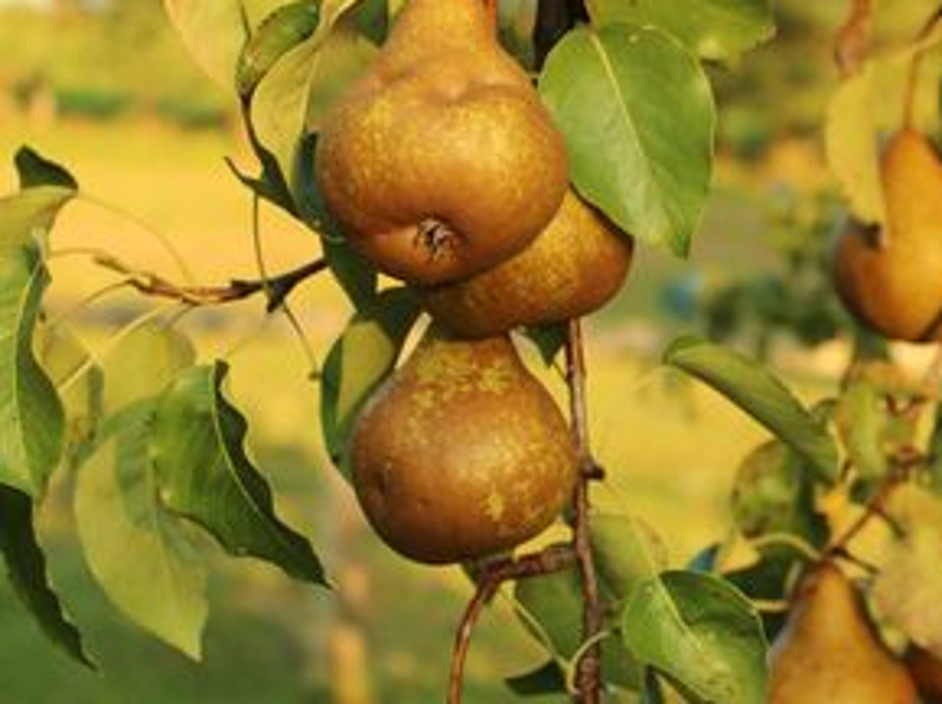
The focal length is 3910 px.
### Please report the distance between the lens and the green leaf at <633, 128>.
1129 mm

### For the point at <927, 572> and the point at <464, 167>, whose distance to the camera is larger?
the point at <927, 572>

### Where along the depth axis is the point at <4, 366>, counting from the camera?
1151 mm

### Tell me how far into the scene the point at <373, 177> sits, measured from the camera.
1082 mm

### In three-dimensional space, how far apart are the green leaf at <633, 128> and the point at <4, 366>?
200 mm

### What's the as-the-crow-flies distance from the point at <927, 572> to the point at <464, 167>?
393 mm

